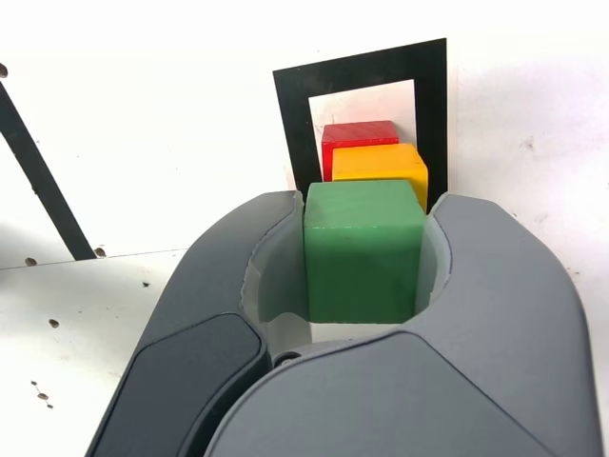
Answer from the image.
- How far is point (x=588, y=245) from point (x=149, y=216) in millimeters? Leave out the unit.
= 307
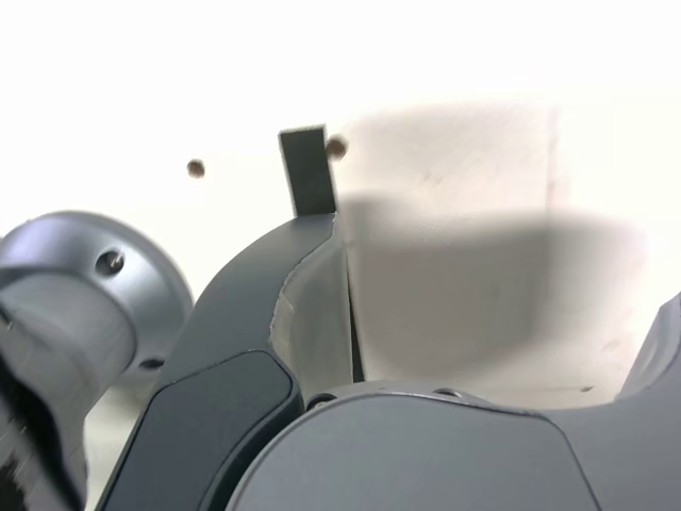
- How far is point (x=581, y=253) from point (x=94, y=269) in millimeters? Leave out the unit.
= 226
